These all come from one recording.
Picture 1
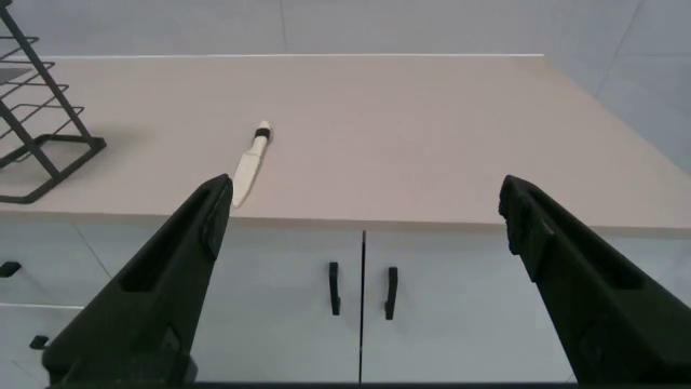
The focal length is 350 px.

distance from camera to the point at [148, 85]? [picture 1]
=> Approximately 71.8 centimetres.
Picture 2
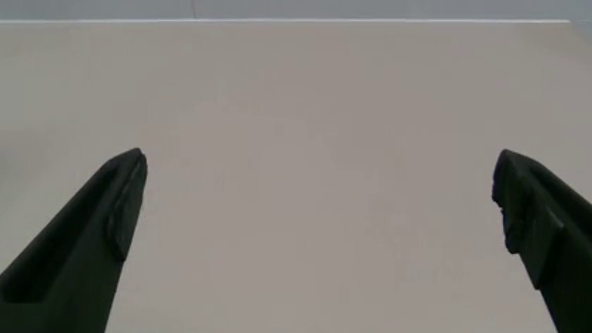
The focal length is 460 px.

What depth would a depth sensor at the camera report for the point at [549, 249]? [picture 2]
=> 9.4 centimetres, roughly.
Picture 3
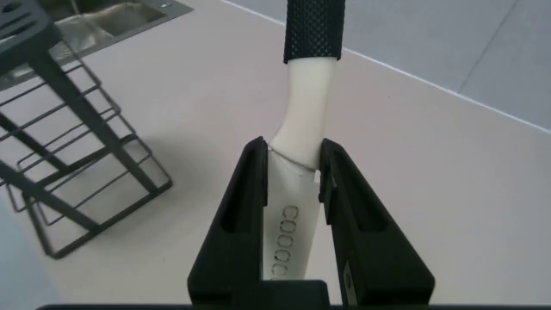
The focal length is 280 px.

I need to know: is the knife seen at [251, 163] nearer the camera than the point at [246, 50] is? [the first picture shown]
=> Yes.
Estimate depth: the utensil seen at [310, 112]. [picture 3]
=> Close to 10.8 centimetres.
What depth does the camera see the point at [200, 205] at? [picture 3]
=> Somewhere near 33.9 centimetres.
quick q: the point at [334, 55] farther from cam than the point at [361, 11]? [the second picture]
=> No.
